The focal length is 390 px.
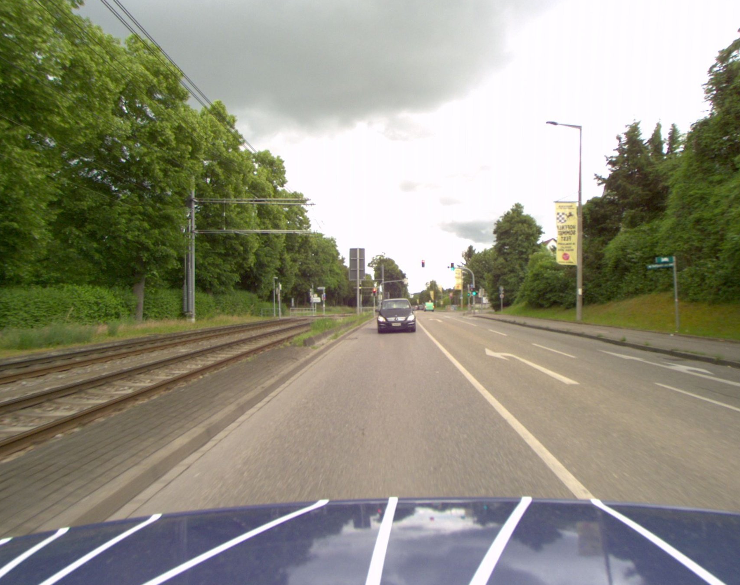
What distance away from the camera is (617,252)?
20320mm

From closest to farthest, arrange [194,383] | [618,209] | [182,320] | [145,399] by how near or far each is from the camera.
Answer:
[145,399] → [194,383] → [618,209] → [182,320]

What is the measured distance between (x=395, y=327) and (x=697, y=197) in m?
14.7

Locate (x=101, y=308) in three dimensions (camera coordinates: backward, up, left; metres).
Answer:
(-18.58, -0.74, 12.03)

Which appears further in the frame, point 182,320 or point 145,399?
point 182,320

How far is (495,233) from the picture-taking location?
4575cm

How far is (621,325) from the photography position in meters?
17.3

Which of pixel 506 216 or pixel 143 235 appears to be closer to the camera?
pixel 143 235

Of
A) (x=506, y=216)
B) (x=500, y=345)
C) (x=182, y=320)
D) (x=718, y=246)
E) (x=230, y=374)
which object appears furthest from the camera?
(x=506, y=216)

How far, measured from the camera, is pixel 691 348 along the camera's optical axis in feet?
36.1

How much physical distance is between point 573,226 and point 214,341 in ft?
63.7

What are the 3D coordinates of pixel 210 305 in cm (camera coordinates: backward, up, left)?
(-2852, -93, 1111)

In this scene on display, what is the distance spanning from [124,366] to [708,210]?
22407 millimetres

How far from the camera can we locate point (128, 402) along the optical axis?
7.06 meters

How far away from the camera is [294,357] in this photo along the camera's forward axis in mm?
10197

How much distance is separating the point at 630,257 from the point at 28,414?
23453 millimetres

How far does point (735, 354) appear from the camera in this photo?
9.73 meters

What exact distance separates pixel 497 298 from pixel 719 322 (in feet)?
107

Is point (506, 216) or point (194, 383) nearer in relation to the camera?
point (194, 383)

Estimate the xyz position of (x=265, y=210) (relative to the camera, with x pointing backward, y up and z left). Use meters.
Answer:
(-35.58, 7.17, 9.06)

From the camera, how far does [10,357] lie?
1158 cm

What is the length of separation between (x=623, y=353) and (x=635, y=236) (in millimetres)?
12677

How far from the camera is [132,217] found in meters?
20.2
